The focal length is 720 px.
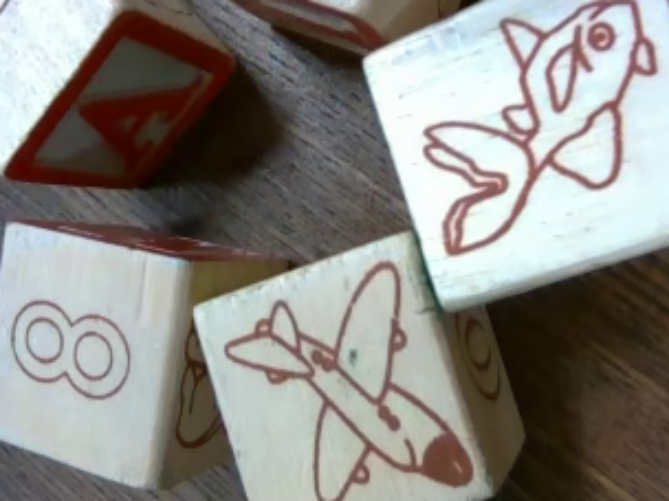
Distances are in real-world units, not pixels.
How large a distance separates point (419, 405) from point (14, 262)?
0.186ft

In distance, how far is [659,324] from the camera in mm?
94

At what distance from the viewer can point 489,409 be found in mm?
82

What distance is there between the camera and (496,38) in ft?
0.239

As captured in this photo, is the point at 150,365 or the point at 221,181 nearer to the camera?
the point at 150,365

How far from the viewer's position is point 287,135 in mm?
115

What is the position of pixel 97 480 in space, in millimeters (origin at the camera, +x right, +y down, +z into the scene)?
(-42, 41, 128)

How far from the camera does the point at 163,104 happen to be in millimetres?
110

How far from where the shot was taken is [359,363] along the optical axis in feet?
0.254

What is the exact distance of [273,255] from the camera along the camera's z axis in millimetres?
106

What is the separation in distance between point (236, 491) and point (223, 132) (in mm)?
59

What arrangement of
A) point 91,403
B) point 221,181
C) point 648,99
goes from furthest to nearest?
point 221,181 > point 91,403 > point 648,99

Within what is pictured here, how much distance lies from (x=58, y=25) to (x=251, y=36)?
0.033 m

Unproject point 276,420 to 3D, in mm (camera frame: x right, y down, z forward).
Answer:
(-7, 19, 81)

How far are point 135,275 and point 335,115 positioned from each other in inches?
1.64

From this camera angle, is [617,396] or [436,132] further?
[617,396]

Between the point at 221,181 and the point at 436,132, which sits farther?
the point at 221,181

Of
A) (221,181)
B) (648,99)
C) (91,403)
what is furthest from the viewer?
(221,181)

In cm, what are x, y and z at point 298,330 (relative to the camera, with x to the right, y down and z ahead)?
(-0.4, 0.9, 8.0)

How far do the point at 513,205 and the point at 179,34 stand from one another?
0.055 metres

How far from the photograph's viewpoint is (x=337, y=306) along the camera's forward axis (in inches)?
3.09

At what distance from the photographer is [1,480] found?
0.136m

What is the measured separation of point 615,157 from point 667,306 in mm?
35
